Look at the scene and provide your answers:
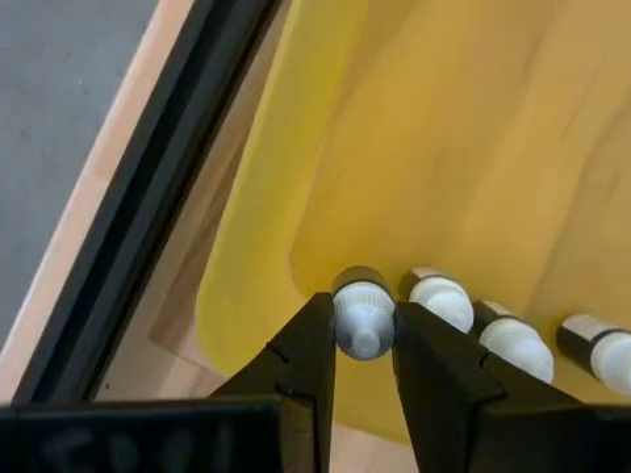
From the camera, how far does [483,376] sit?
6.5 centimetres

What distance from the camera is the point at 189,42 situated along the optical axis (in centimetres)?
14.8

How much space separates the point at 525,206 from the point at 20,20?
4.318 feet

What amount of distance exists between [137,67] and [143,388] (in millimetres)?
123

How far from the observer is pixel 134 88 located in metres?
0.158

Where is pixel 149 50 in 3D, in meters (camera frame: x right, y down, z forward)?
(-0.061, -0.068, 0.158)

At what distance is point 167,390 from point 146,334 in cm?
2.4

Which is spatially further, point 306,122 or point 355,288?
point 306,122

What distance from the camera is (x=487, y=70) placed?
0.153m

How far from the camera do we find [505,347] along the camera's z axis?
0.401 ft

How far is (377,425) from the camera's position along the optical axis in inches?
6.34

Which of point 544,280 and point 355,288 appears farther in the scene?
point 544,280

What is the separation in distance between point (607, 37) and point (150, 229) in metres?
0.179

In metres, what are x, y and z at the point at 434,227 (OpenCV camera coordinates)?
(0.044, -0.003, 0.157)

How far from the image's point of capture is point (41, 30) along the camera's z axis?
3.469 ft

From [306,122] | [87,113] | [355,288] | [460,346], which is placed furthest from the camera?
[87,113]

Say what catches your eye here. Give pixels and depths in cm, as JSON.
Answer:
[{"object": "food coloring bottle", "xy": [363, 319], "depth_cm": 9.5}]

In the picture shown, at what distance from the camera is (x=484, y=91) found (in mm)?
154
